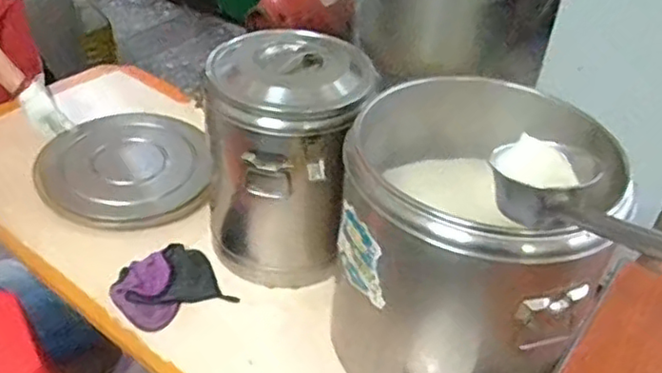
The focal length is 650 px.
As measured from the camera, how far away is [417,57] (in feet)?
7.119

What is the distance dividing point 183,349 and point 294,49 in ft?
1.735

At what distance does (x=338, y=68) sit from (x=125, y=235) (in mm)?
539

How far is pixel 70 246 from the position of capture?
122.3cm

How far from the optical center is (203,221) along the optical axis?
127.6cm

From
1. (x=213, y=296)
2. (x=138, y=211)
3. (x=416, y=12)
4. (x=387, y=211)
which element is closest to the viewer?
(x=387, y=211)

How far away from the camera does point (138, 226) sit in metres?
1.278

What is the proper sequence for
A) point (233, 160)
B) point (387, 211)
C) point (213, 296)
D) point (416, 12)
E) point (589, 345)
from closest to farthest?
point (387, 211)
point (589, 345)
point (233, 160)
point (213, 296)
point (416, 12)

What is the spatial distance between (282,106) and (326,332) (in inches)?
15.51

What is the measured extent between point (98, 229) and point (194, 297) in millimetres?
267

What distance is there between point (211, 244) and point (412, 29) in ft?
3.816

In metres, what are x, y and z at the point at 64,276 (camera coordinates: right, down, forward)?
(-0.481, 0.162, 1.171)

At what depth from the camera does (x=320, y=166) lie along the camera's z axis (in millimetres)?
984

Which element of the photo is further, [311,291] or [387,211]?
[311,291]

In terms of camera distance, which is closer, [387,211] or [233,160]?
[387,211]

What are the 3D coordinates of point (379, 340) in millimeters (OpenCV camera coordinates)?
(70, 218, 922)

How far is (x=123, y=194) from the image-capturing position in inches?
51.73

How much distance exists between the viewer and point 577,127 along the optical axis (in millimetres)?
1015

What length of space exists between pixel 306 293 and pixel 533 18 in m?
1.154

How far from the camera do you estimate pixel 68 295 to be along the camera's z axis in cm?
113.7

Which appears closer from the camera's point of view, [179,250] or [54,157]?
[179,250]

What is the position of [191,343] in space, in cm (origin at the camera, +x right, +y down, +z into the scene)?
(-23.1, 26.0, 107.5)

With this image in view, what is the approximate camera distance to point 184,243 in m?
1.249
